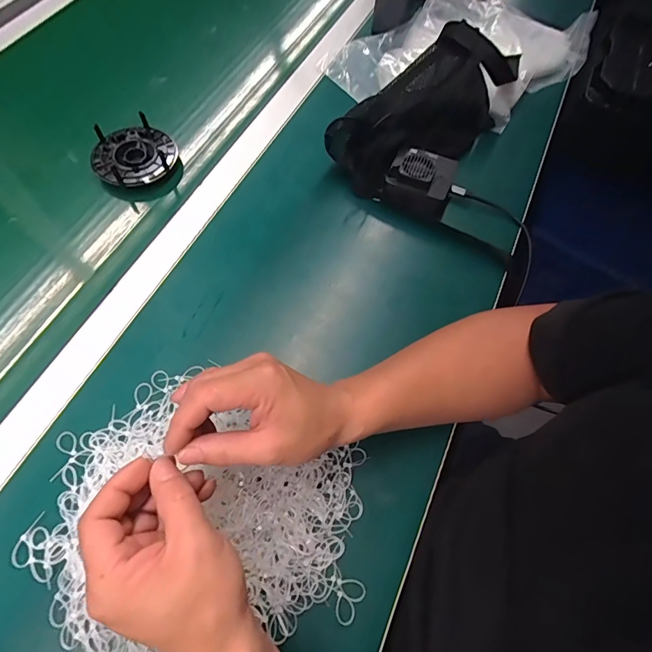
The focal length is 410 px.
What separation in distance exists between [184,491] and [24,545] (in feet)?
0.63

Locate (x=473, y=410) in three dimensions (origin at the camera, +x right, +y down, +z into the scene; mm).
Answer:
(128, 74, 360)

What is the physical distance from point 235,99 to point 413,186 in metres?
0.28

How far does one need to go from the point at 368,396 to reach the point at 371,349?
0.358ft

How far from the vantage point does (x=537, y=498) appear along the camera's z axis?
28.9 cm

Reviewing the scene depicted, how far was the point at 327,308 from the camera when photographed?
44.7 cm

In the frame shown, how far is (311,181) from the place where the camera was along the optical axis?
1.620 feet

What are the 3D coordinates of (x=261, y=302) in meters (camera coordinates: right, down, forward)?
(-0.070, -0.026, 0.445)

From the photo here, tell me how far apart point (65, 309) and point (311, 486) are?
31.0 cm

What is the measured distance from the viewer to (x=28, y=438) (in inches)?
21.76

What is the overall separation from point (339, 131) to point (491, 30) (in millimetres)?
278

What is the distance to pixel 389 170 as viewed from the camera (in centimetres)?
48.9

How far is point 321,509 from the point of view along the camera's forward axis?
0.36 m

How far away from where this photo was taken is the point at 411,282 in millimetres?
458

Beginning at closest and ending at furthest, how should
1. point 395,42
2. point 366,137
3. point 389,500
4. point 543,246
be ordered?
point 389,500
point 366,137
point 395,42
point 543,246

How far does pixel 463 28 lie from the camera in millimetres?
473

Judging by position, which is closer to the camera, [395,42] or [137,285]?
[395,42]

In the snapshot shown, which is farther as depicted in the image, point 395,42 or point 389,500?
point 395,42

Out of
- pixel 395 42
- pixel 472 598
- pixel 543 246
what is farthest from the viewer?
pixel 543 246

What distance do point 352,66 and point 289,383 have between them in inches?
19.66

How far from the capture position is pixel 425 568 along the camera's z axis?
0.35m

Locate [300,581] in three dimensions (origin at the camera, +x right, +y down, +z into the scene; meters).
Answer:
(-0.021, 0.207, 0.334)

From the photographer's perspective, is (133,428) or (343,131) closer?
(133,428)
